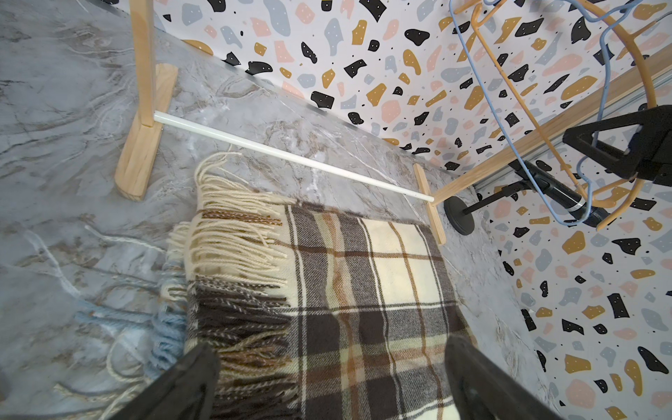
Counting everything to the gripper's right as seen by the camera, is the fringe at <234, 318> one of the things counted?
Answer:
no
Swinging the camera right or left: which one points it more at the wooden block at <138, 153>?
Answer:
left
